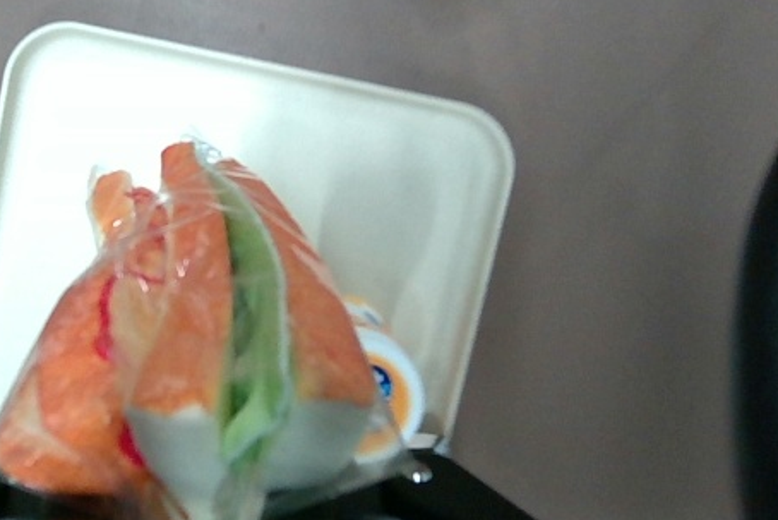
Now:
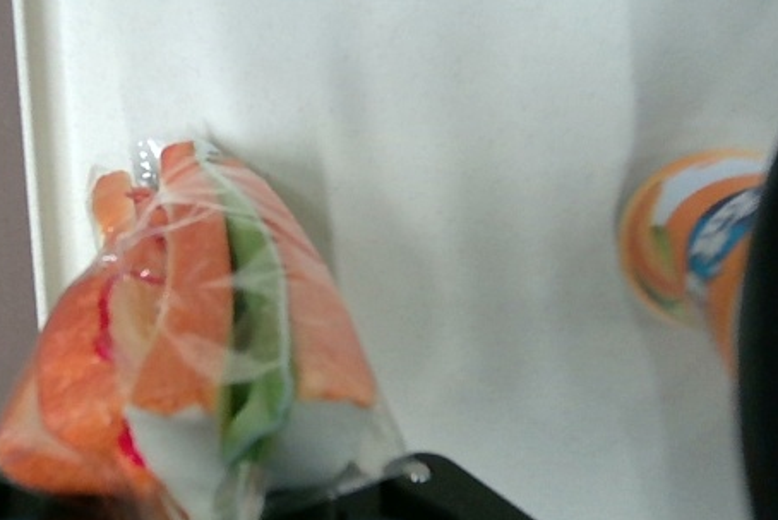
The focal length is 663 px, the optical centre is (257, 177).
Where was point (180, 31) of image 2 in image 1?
[87, 165]
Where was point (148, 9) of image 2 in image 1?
[72, 148]
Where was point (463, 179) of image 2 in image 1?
hidden
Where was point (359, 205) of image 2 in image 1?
hidden
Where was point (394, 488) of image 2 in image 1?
on the gripper
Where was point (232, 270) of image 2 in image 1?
moved
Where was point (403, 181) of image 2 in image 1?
hidden
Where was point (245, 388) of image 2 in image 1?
moved
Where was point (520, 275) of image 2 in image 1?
hidden
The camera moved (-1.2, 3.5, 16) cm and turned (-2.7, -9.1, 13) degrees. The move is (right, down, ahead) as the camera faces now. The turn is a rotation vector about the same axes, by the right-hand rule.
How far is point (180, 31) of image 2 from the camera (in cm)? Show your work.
In image 1: (87, 165)
Lens distortion: small
Without the rotation = (87, 165) rotated by (2.7, 9.1, -13) degrees = (193, 161)
Parallax in y = 161 − 31 = 130 px
Pixels from centre = 161 − 177 = -16 px
Depth = (focal length × move down − pixels from centre × move ahead) / parallax = (663 × 3.5 − (-16) × 16) / 130 = (2320.5 − (-256)) / 130 = 2576.5 / 130 = 19.8 cm
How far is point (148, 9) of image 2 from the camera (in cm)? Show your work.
In image 1: (72, 148)
Lens distortion: small
Without the rotation = (72, 148) rotated by (2.7, 9.1, -13) degrees = (175, 148)
Parallax in y = 148 − 9 = 139 px
Pixels from centre = 148 − 177 = -29 px
Depth = (focal length × move down − pixels from centre × move ahead) / parallax = (663 × 3.5 − (-29) × 16) / 139 = (2320.5 − (-464)) / 139 = 2784.5 / 139 = 20.0 cm
